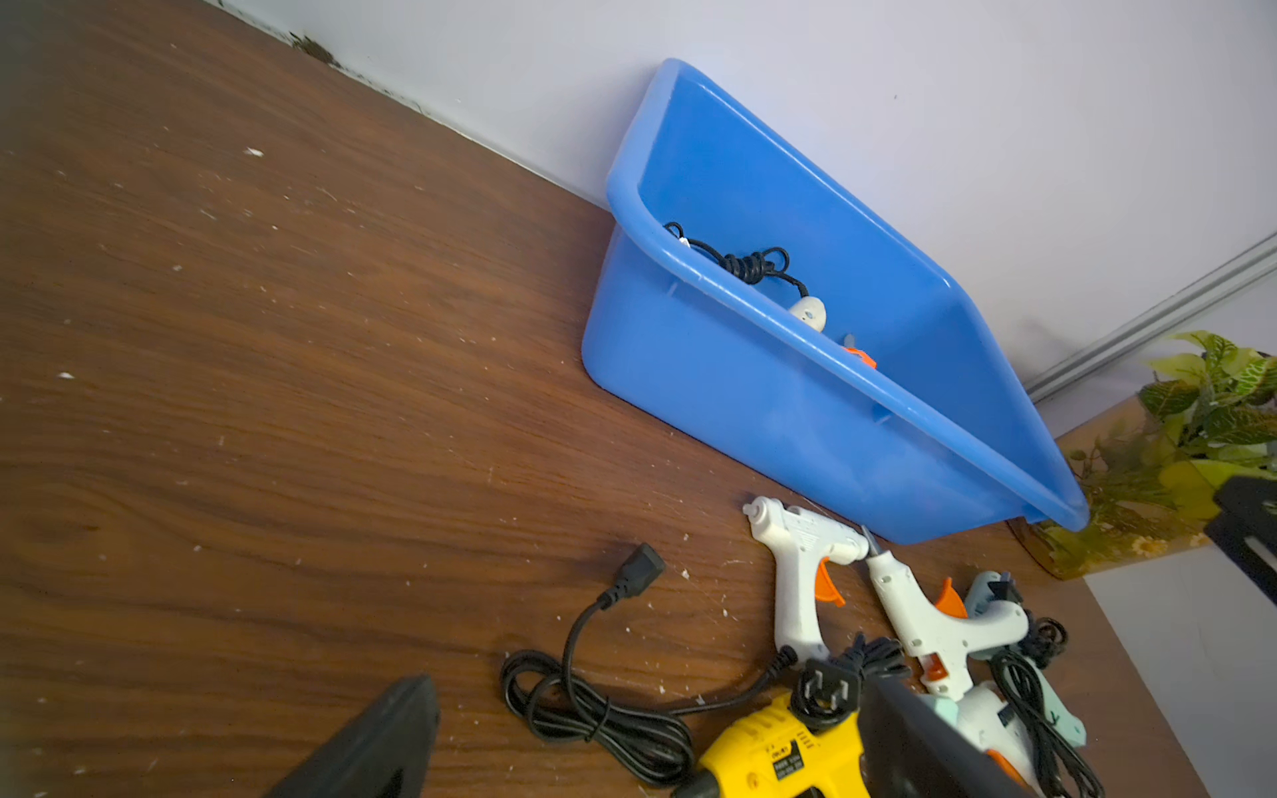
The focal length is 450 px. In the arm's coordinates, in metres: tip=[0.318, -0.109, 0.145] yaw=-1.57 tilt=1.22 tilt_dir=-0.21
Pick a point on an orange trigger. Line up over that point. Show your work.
Orange trigger: pixel (827, 594)
Going straight down, the gripper lands at: (480, 753)
Offset right in the picture ~ 0.212 m
Offset up in the picture ~ 0.093 m
Picture right, in the arm's axes = (cos(yaw), sin(yaw)) = (cos(-1.57), sin(-1.57)) = (0.001, -1.000)
Picture up, in the arm's axes = (-sin(yaw), cos(yaw)) = (1.000, 0.001)
Move = offset right * picture right + offset up * picture up = 0.212 * (0.001, -1.000) + 0.093 * (1.000, 0.001) = (0.093, -0.212) m
New position = tip + move = (0.318, -0.109) + (0.093, -0.212) = (0.411, -0.321) m
Length of the move = sqrt(0.093**2 + (-0.212)**2) = 0.232 m
Lined up before moving (within 0.02 m)? 0.232 >= 0.02, so no
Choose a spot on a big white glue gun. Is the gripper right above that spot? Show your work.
Big white glue gun: pixel (805, 538)
Going straight down, the gripper lands at: (480, 753)
Offset right in the picture ~ 0.190 m
Offset up in the picture ~ 0.122 m
Picture right, in the arm's axes = (cos(yaw), sin(yaw)) = (cos(-1.57), sin(-1.57)) = (0.001, -1.000)
Picture up, in the arm's axes = (-sin(yaw), cos(yaw)) = (1.000, 0.001)
Move = offset right * picture right + offset up * picture up = 0.190 * (0.001, -1.000) + 0.122 * (1.000, 0.001) = (0.122, -0.190) m
New position = tip + move = (0.318, -0.109) + (0.122, -0.190) = (0.440, -0.299) m
Length of the move = sqrt(0.122**2 + (-0.190)**2) = 0.226 m
Lined up (within 0.02 m)? 0.226 >= 0.02, so no
